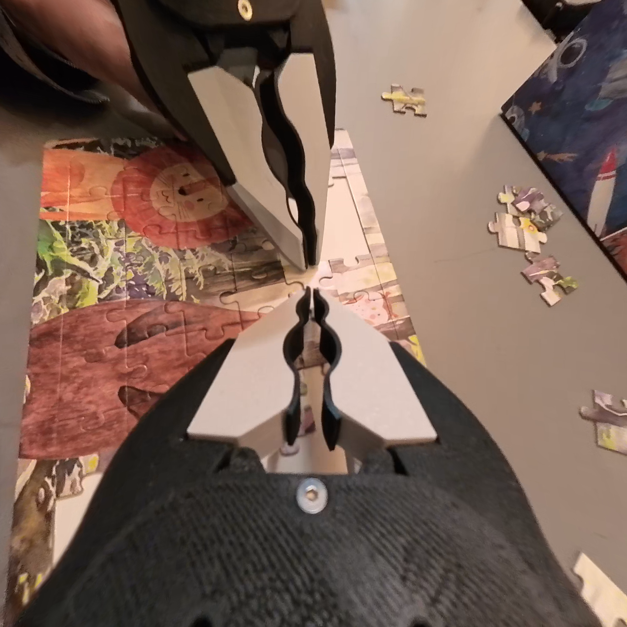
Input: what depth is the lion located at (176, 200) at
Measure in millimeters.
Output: 179 millimeters
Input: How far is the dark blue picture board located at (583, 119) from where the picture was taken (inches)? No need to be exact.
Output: 8 inches
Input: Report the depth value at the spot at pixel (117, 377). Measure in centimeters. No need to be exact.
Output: 14 centimeters
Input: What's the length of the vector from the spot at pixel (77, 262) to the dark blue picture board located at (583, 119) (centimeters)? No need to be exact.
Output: 38 centimeters
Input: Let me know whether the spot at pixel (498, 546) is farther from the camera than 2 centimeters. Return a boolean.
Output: true
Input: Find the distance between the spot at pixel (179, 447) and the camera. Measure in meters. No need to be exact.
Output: 0.06 meters
